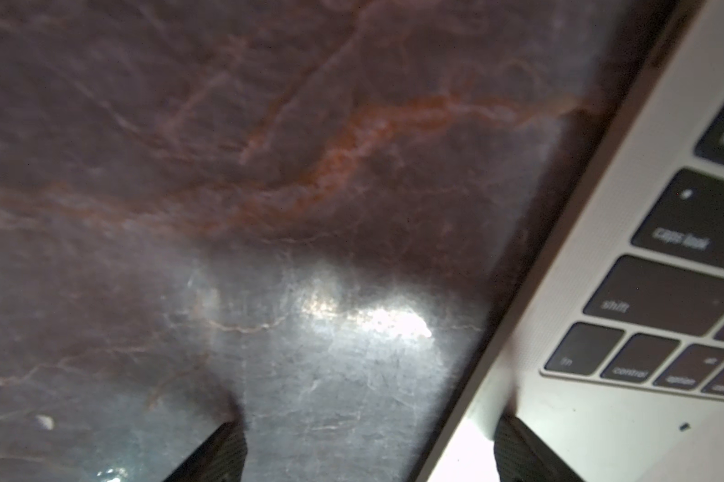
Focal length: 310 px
What translation, sideways and vertical only, points the jaws at the laptop?
a. 7.9 centimeters left, 2.5 centimeters down b. 7.9 centimeters right, 2.5 centimeters down c. 7.9 centimeters left, 2.5 centimeters up d. 7.9 centimeters right, 2.5 centimeters up
=> d. 7.9 centimeters right, 2.5 centimeters up
What's the range from the camera to the laptop?
a. 18.2 centimeters b. 8.7 centimeters
=> b. 8.7 centimeters
